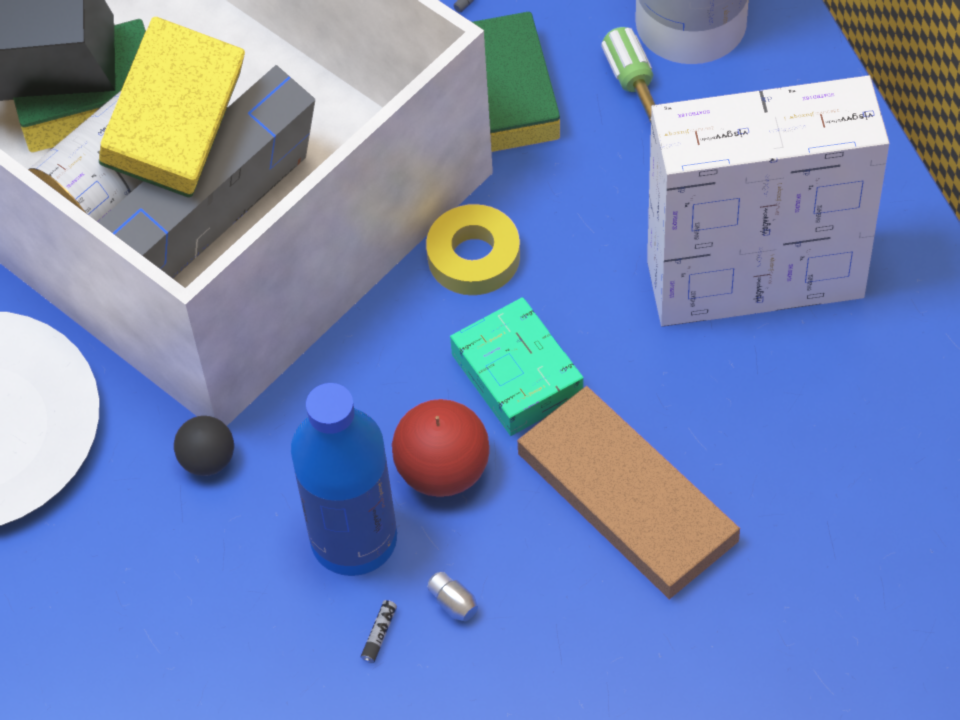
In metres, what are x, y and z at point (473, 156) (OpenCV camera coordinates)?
(-0.005, -0.152, 1.857)

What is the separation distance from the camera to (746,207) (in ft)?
5.590

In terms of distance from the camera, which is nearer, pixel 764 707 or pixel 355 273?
pixel 764 707

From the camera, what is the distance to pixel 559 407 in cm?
176.2

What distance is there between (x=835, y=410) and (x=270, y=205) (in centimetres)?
45.5

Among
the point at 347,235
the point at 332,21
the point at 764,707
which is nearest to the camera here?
the point at 764,707

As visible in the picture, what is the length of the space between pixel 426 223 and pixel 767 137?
11.96 inches

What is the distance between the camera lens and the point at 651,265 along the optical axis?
5.987 ft

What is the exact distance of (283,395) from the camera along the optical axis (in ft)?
5.910

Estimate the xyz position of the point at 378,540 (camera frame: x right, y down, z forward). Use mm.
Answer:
(-69, 123, 1694)

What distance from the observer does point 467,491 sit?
1753mm

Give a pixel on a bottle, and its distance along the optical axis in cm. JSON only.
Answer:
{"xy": [344, 483], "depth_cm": 161.3}

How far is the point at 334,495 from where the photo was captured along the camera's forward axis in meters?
1.623

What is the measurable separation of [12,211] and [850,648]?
2.169 ft

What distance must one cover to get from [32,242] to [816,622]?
2.023ft

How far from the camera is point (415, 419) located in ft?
5.632

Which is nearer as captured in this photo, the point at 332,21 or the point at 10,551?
the point at 10,551

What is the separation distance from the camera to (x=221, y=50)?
1780 millimetres
